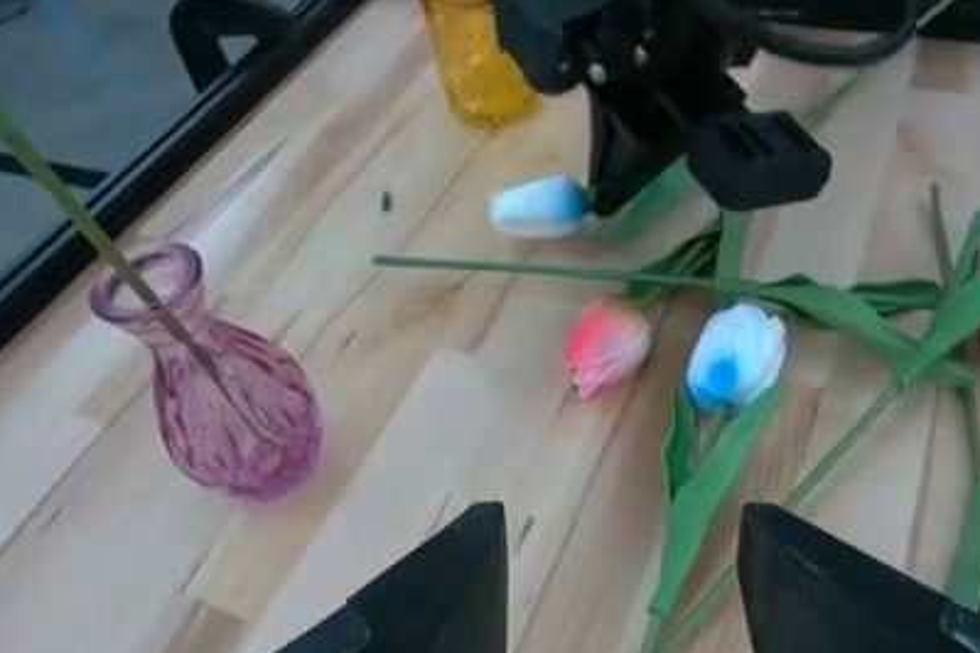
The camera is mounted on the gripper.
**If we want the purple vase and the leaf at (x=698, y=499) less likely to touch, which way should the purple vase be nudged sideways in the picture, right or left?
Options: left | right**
left

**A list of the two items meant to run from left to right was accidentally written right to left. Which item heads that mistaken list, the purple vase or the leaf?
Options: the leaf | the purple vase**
the leaf

